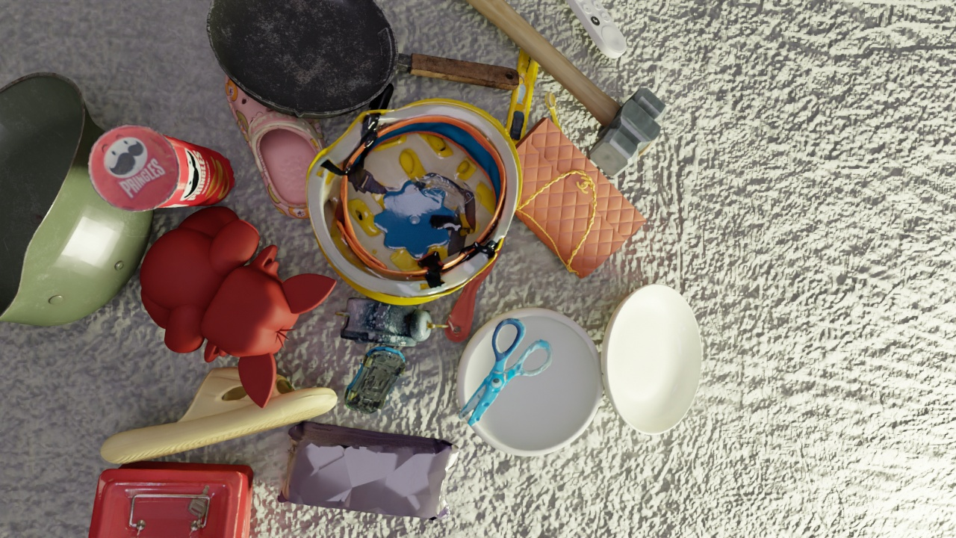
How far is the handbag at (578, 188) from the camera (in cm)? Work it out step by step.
Opposite edges: (517, 143), (618, 248)
Physical size parallel to the image plane ≈ 17.5 cm
Size in pixels = sqrt((618 - 517)^2 + (248 - 143)^2) = 146 px
Focal length ≈ 690 px
Distance from the camera = focal length * physical size / size in pixels = 690 * 17.5 / 146 = 82.7 cm
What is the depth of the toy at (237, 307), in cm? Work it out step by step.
Opposite edges: (148, 249), (286, 337)
Physical size parallel to the image plane ≈ 17.6 cm
Size in pixels = sqrt((286 - 148)^2 + (337 - 249)^2) = 164 px
Distance from the camera = focal length * physical size / size in pixels = 690 * 17.6 / 164 = 74.0 cm
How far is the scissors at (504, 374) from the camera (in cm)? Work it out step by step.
Opposite edges: (525, 329), (459, 416)
Physical size parallel to the image plane ≈ 12.6 cm
Size in pixels = sqrt((525 - 459)^2 + (416 - 329)^2) = 109 px
Distance from the camera = focal length * physical size / size in pixels = 690 * 12.6 / 109 = 79.8 cm
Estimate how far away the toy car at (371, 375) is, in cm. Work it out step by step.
Opposite edges: (393, 348), (357, 411)
Physical size parallel to the image plane ≈ 8.6 cm
Size in pixels = sqrt((393 - 357)^2 + (411 - 348)^2) = 73 px
Distance from the camera = focal length * physical size / size in pixels = 690 * 8.6 / 73 = 81.3 cm
